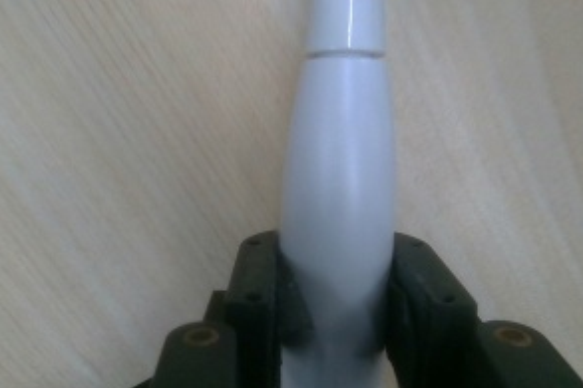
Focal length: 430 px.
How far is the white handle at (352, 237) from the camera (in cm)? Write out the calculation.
Physical size ~ 2.3 cm
Edges: (279, 234), (392, 239)
Apparent size = sqrt((392 - 279)**2 + (239 - 234)**2) = 113 px
Depth = focal length * physical size / apparent size = 430 * 2.3 / 113 = 8.8 cm
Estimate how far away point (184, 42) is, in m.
0.11
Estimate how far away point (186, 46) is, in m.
0.11
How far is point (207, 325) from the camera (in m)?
0.07
